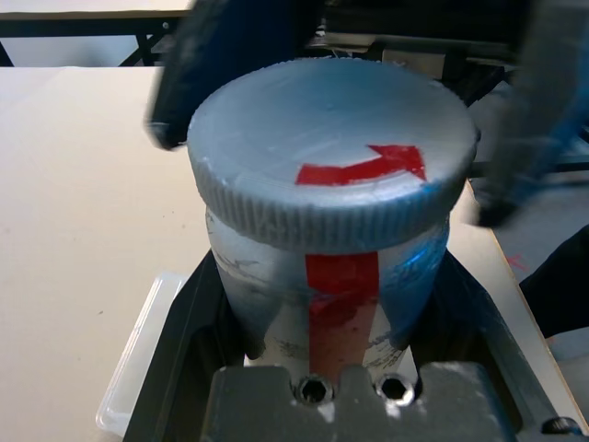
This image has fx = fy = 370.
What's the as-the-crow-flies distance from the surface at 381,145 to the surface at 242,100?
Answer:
3.0cm
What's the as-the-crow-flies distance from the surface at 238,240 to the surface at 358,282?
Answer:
2.3cm
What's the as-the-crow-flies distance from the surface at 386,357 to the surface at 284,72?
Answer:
7.2cm
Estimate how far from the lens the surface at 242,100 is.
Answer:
7.4cm
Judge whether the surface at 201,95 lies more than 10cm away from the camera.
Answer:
no
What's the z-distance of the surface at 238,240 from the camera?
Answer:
6.7cm
